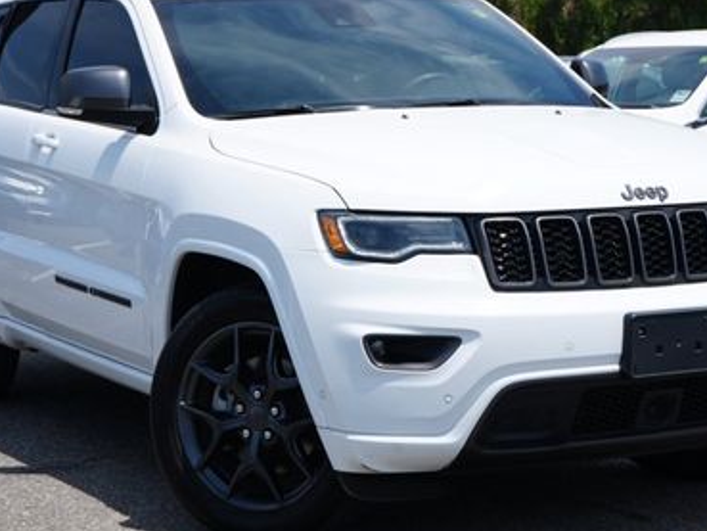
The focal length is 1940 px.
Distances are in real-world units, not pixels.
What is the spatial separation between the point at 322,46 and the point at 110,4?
0.95 meters

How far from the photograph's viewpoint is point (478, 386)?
5404 mm

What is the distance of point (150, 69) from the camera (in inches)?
265

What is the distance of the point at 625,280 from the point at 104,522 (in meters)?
1.89

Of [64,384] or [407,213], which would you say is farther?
[64,384]

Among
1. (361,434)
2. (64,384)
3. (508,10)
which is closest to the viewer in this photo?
(361,434)

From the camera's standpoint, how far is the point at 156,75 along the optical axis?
6676mm

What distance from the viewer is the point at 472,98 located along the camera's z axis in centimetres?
677

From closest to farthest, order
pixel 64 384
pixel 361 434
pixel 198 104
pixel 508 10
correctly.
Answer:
1. pixel 361 434
2. pixel 198 104
3. pixel 64 384
4. pixel 508 10

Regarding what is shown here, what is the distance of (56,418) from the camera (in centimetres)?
815

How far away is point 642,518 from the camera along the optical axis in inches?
243

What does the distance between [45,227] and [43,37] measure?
998 millimetres

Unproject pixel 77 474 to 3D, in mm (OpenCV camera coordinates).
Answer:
(-998, 755, 7025)

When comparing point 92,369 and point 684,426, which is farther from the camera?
point 92,369

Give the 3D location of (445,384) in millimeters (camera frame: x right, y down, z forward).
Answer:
(256, 331, 5405)

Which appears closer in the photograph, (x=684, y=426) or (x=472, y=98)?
(x=684, y=426)

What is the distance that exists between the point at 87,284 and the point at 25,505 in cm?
84

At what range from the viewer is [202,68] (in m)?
6.66

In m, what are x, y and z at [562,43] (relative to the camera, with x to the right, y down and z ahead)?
(7.25, -7.71, 67.37)

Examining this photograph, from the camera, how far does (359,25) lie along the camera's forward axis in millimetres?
7033

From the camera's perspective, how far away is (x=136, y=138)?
6.62 m

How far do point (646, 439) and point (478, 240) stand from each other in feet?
2.57

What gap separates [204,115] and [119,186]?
424 mm
